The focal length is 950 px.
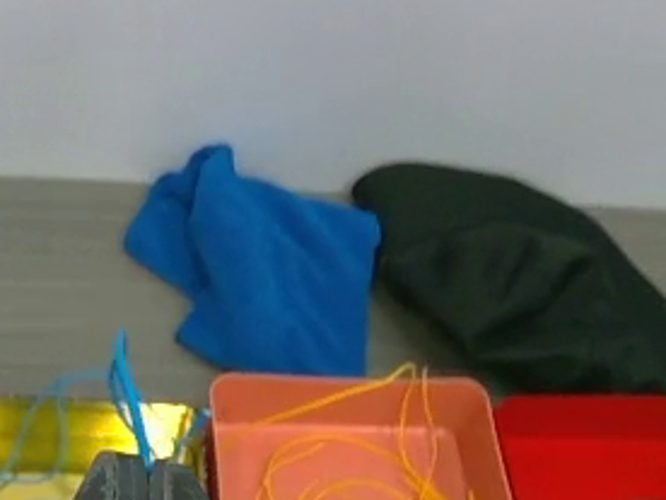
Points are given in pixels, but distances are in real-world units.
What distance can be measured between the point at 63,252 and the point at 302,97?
21.4 centimetres

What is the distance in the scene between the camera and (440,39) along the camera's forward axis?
714 millimetres

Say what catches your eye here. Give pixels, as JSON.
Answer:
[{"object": "thin blue cable", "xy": [124, 380]}]

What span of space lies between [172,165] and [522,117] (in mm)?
273

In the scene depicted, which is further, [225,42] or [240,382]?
[225,42]

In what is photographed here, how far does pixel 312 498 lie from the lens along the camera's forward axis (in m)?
0.62

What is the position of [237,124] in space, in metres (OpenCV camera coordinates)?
(-0.075, -0.096, 0.742)

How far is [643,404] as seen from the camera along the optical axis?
0.67 metres

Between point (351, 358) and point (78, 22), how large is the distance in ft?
0.99

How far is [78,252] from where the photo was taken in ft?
2.33

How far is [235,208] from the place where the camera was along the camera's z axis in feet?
2.26

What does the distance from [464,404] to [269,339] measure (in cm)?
13.8

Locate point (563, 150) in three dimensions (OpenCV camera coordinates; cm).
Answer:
(18.0, -7.7, 81.7)

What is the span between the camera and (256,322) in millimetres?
658

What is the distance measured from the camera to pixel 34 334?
2.137 feet

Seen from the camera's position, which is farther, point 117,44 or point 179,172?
point 179,172

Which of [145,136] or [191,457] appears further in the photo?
[145,136]

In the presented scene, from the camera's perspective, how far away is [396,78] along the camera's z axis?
2.408ft
